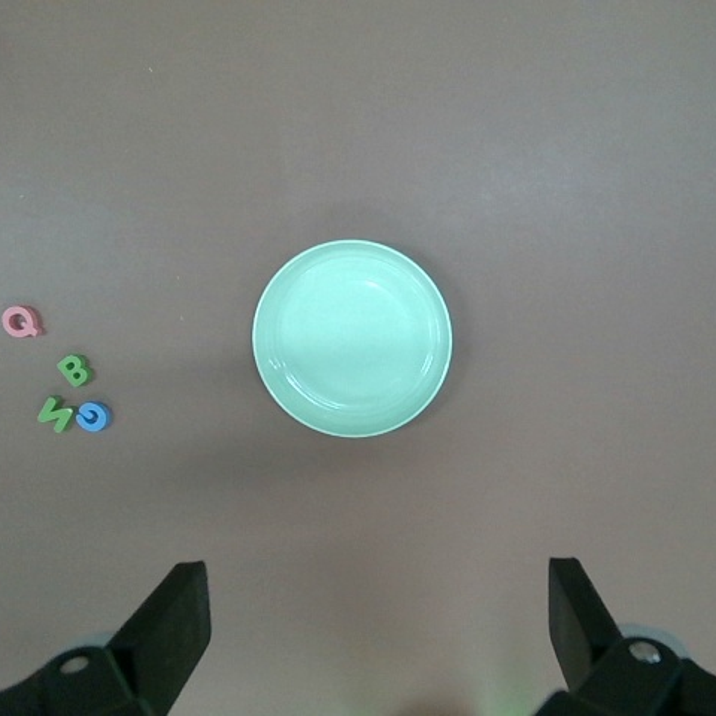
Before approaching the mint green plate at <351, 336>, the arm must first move 2.1 inches to the left and 1.3 inches up.
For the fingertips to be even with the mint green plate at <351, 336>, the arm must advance 17.2 inches.
